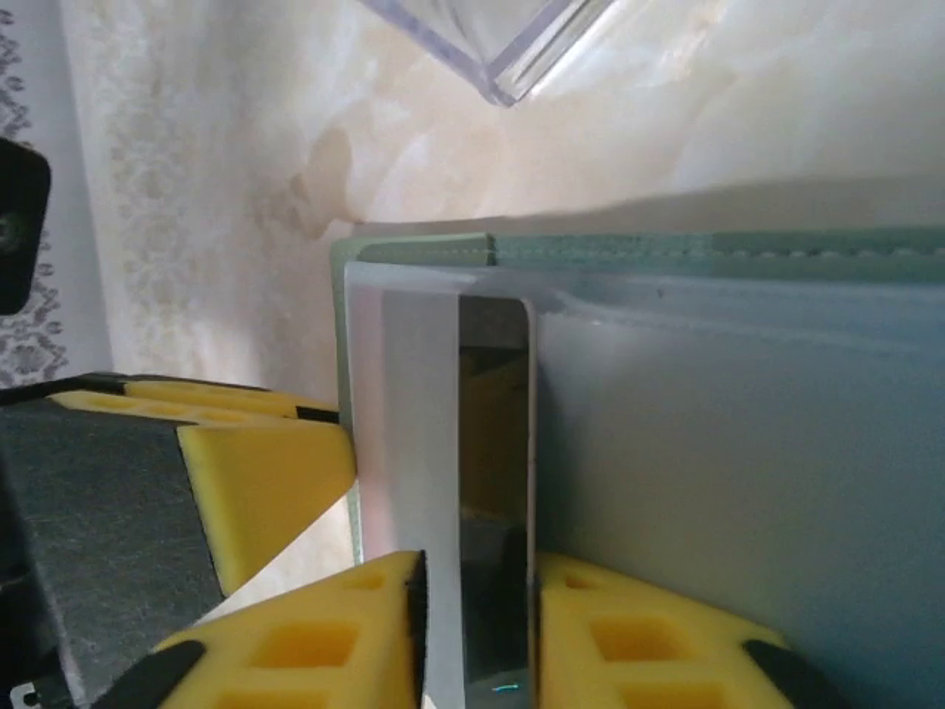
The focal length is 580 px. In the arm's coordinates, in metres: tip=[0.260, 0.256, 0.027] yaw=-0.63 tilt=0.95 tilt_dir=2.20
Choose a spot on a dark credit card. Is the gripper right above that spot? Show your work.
Dark credit card: pixel (495, 488)
Spot straight below the gripper: (476, 580)
Gap right in the image ~ 0.006 m
Gap up in the image ~ 0.018 m
Image right, in the arm's axes = (cos(yaw), sin(yaw)) = (cos(-0.63), sin(-0.63)) = (0.808, -0.589)
Image up, in the arm's axes = (-sin(yaw), cos(yaw)) = (0.589, 0.808)
Move = gap right * image right + gap up * image up = 0.006 * (0.808, -0.589) + 0.018 * (0.589, 0.808) = (0.015, 0.011) m
Goal = tip + move = (0.260, 0.256) + (0.015, 0.011) = (0.275, 0.267) m
Length of the move = sqrt(0.015**2 + 0.011**2) = 0.019 m
Lined up (within 0.02 m)? 0.019 < 0.02, so yes
